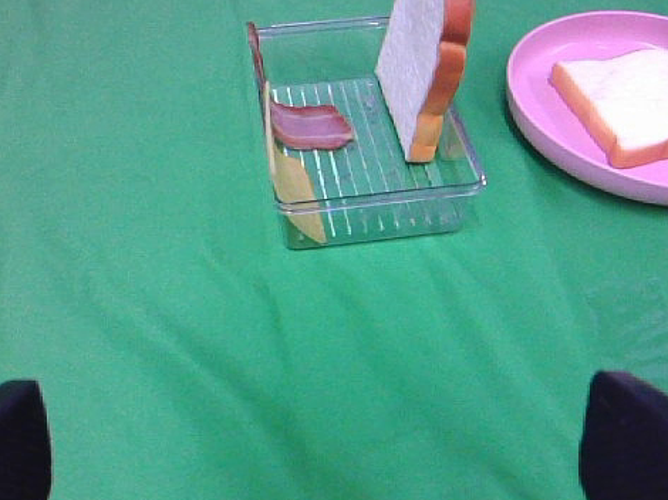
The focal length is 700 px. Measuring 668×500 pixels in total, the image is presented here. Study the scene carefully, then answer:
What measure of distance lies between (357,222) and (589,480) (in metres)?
0.33

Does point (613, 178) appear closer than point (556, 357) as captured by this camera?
No

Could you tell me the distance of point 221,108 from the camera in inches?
21.71

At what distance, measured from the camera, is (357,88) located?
57.0cm

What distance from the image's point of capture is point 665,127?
0.50 meters

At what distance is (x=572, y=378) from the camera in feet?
1.34

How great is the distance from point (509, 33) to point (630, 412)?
57.3 centimetres

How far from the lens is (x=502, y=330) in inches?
16.86

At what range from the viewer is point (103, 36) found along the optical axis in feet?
1.99

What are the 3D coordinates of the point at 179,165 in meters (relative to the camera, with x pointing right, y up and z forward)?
(-0.113, 0.062, 0.510)

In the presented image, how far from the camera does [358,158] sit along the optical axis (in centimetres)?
51.8

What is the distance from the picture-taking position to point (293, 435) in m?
0.38

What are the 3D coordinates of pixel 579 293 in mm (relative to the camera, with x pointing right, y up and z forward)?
(154, -27, 448)

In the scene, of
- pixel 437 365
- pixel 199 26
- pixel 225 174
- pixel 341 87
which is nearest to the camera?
pixel 437 365

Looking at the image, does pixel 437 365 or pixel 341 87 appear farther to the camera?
pixel 341 87

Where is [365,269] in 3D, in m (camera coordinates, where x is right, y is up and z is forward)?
(0.021, -0.012, 0.454)

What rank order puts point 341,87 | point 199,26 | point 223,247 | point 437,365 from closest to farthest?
point 437,365 < point 223,247 < point 341,87 < point 199,26

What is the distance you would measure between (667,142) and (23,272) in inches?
17.46

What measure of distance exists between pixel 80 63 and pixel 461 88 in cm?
31.7

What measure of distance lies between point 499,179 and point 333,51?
0.556 ft

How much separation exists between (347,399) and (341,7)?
0.40m

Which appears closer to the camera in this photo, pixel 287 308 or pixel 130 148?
pixel 287 308

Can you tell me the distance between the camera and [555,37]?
58.3 centimetres
